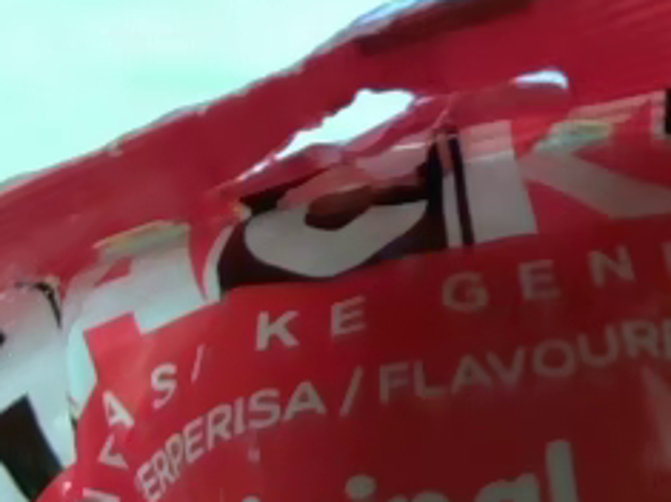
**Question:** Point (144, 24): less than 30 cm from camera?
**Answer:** Yes.

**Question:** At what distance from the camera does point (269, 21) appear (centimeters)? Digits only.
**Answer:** 16.4

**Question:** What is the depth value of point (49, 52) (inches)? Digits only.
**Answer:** 6.9

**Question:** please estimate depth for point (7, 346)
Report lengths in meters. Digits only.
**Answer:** 0.119

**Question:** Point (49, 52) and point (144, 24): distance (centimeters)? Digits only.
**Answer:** 2.0

